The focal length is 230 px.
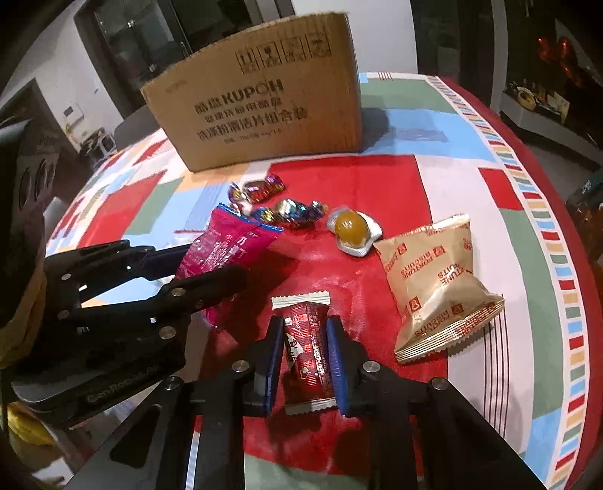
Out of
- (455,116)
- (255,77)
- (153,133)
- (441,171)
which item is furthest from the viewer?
(153,133)

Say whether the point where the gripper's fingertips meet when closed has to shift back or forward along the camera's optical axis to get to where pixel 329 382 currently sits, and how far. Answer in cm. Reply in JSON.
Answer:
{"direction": "back", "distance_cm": 2.9}

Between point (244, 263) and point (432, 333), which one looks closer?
point (432, 333)

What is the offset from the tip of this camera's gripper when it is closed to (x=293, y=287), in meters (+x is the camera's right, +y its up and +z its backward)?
(-0.009, 0.018, -0.027)

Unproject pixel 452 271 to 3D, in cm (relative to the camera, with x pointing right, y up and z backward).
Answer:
(7.0, -0.5, -9.5)

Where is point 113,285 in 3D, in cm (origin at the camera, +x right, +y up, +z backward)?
(-12.4, -1.7, -11.2)

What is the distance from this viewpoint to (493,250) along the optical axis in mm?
132

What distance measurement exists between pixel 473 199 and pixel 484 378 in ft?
0.48

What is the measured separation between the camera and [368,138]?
235 mm

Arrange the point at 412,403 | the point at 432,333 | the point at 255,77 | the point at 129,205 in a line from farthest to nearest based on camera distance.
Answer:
the point at 129,205 > the point at 255,77 > the point at 432,333 > the point at 412,403

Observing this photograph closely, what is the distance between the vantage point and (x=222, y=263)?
0.13 meters

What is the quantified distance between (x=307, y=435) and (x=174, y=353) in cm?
8.6

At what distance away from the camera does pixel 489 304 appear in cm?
9.1

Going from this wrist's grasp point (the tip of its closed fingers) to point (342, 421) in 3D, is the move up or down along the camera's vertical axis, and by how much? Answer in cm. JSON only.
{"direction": "down", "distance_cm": 5.2}

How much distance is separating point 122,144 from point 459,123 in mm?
1169

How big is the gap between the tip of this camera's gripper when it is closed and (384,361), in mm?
50

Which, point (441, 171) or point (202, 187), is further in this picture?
point (202, 187)

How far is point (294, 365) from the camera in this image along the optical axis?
0.10 meters

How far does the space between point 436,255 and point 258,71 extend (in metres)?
0.20

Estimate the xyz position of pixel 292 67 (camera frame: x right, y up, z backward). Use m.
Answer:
(-0.010, 0.163, -0.147)

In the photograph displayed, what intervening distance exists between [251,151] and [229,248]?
160 mm

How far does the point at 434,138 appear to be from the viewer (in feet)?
0.71

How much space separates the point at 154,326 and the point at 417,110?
38.3cm

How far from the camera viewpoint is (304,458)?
9.5 centimetres

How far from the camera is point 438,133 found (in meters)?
0.22

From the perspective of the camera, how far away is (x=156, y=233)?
234mm

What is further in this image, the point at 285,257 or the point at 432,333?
the point at 285,257
